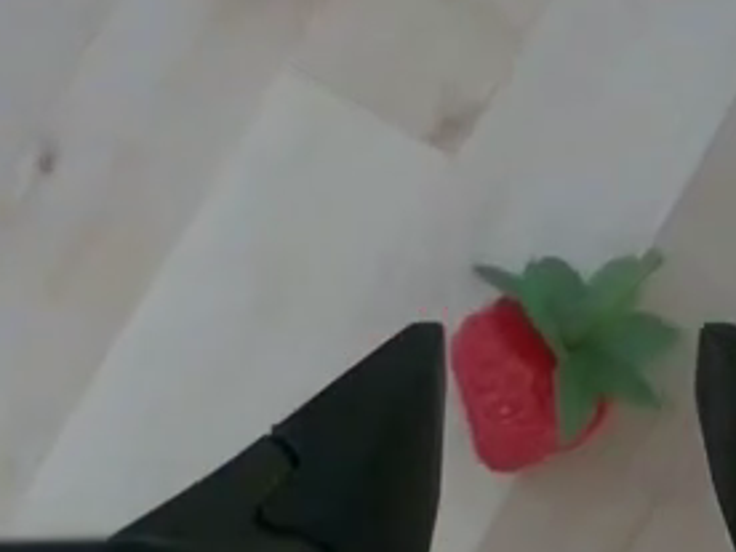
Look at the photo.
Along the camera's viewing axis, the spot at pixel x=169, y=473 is 7.9 in out.
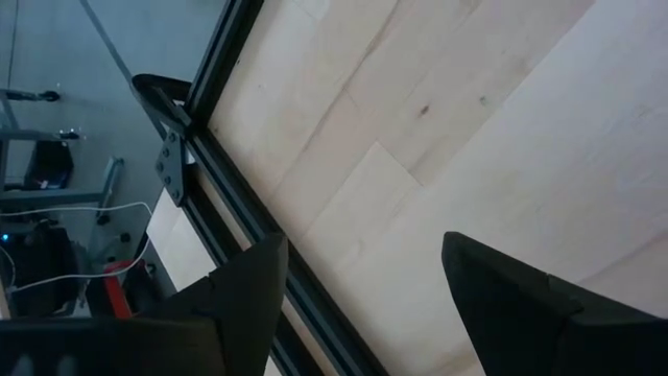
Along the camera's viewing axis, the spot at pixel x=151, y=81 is 13.5 in out.
